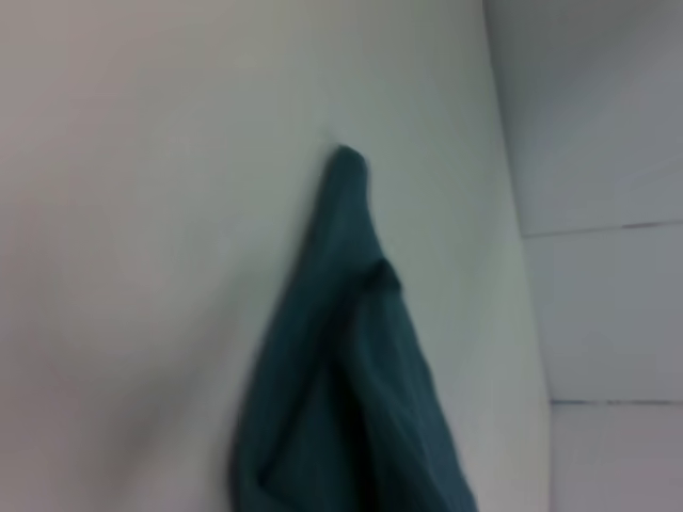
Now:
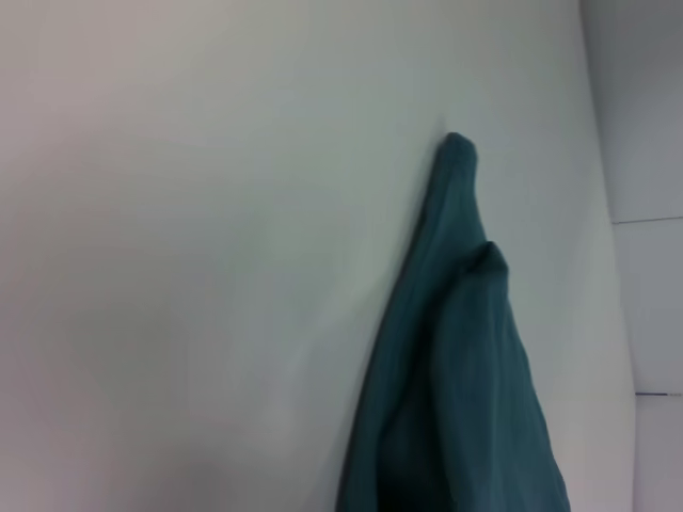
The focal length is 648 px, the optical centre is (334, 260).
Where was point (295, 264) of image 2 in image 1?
[146, 285]
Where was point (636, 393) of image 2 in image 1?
[551, 402]
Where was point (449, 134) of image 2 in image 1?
[340, 147]
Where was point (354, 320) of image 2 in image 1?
[226, 344]
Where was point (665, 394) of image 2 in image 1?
[580, 401]
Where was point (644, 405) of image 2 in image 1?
[559, 414]
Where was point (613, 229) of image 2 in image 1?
[524, 242]
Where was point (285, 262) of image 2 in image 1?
[133, 284]
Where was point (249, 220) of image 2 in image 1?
[81, 237]
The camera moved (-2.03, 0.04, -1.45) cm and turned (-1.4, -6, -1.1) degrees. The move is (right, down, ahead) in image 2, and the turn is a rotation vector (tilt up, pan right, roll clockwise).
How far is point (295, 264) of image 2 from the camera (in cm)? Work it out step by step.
Match in image 1: (146, 285)
Lens distortion: small
Corrected for the turn = (146, 285) rotated by (1.4, 6, 1.1) degrees = (217, 266)
Shift in x = 217 − 295 = -78 px
Pixels from centre = 217 − 334 = -117 px
Depth = (focal length × move right − pixels from centre × move ahead) / shift = (648 × (-2.03) − (-117) × (-1.45)) / (-78) = (-1315.44 − 169.65) / (-78) = -1485.09 / (-78) = 19.0 cm
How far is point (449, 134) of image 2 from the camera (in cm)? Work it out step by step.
Match in image 1: (340, 147)
Lens distortion: small
Corrected for the turn = (340, 147) rotated by (1.4, 6, 1.1) degrees = (411, 131)
Shift in x = 411 − 449 = -38 px
Pixels from centre = 411 − 334 = 77 px
Depth = (focal length × move right − pixels from centre × move ahead) / shift = (648 × (-2.03) − 77 × (-1.45)) / (-38) = (-1315.44 − (-111.65)) / (-38) = -1203.79 / (-38) = 31.7 cm
